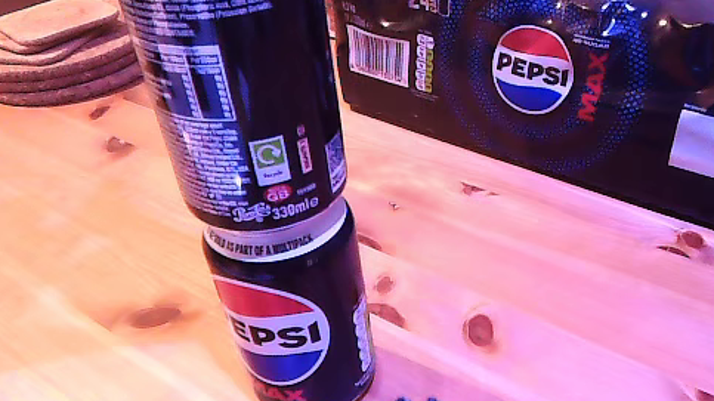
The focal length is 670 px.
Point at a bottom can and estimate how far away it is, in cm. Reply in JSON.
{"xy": [296, 304], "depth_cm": 27.6}
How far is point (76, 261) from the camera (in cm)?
43.8
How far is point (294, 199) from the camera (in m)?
0.24
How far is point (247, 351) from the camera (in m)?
0.30
